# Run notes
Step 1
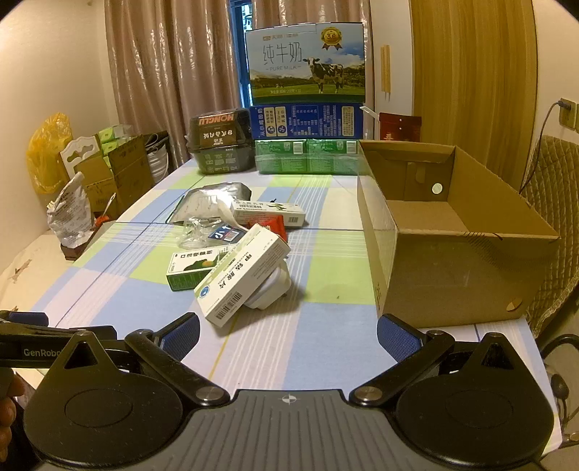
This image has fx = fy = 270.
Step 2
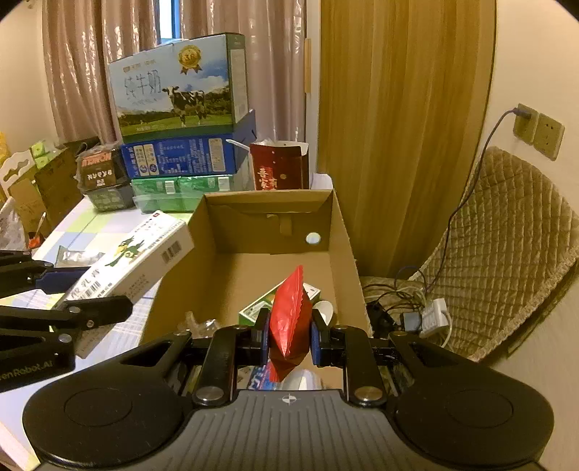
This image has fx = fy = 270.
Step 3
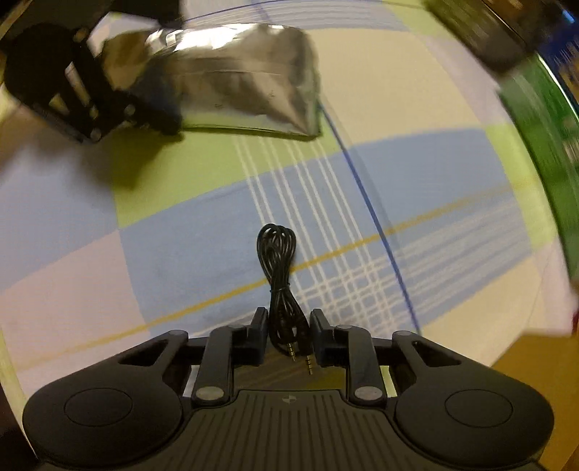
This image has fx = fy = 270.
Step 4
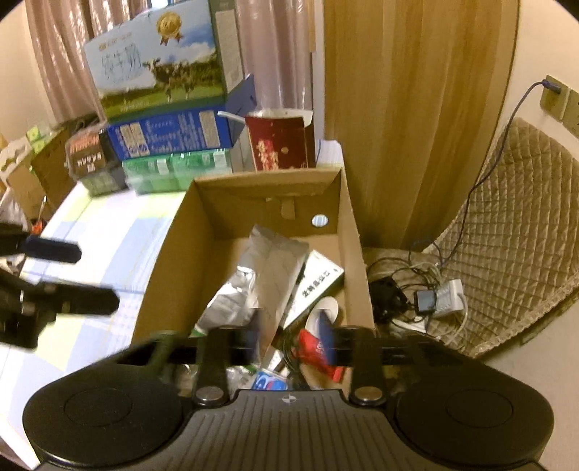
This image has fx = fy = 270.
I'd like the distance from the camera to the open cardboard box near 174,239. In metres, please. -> About 0.309 m.
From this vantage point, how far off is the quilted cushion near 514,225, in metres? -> About 0.448 m.
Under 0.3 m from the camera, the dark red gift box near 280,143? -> No.
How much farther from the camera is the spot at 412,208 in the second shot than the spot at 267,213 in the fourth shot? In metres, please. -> 0.385 m.
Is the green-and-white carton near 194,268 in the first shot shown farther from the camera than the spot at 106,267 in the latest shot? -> No.
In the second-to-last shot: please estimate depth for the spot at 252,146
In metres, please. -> About 0.185 m.
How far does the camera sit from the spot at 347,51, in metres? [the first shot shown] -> About 0.469 m.
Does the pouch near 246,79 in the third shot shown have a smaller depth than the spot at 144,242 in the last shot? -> Yes.
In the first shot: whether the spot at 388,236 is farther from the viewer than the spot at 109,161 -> No.
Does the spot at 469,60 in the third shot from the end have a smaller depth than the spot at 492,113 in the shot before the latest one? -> No.
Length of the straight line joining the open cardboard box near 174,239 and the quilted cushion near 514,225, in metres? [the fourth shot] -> About 0.666 m.
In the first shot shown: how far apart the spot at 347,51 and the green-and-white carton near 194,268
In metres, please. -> About 0.543 m.
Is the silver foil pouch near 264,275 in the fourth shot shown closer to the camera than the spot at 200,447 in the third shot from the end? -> No.
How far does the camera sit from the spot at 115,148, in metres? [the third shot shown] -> About 0.173 m.
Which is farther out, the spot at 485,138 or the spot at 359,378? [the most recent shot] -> The spot at 485,138.
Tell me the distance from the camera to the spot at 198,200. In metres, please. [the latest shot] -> About 0.379 m.
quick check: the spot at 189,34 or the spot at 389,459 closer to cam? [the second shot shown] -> The spot at 389,459.
